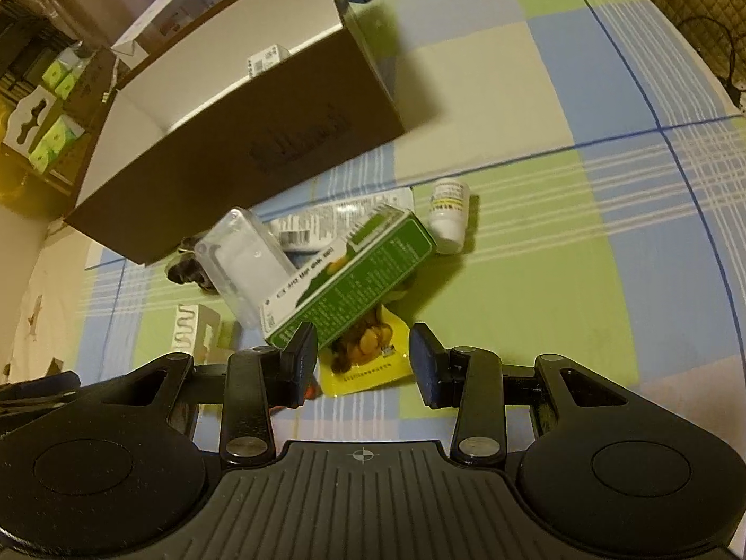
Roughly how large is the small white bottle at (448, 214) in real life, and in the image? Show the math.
True span ~ 5.1 cm
Opposite edges: (445, 253), (451, 179)
Apparent span = sqrt((451 - 445)**2 + (253 - 179)**2) = 74 px
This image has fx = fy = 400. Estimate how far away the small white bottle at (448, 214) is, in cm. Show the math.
Distance from the camera = focal length * true span / apparent span = 400 * 5.1 / 74 = 27.6 cm
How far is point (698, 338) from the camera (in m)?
0.165
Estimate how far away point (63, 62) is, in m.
1.057
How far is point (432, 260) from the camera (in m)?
0.270
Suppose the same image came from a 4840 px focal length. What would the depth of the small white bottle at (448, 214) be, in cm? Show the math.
Distance from the camera = focal length * true span / apparent span = 4840 * 5.1 / 74 = 333.6 cm
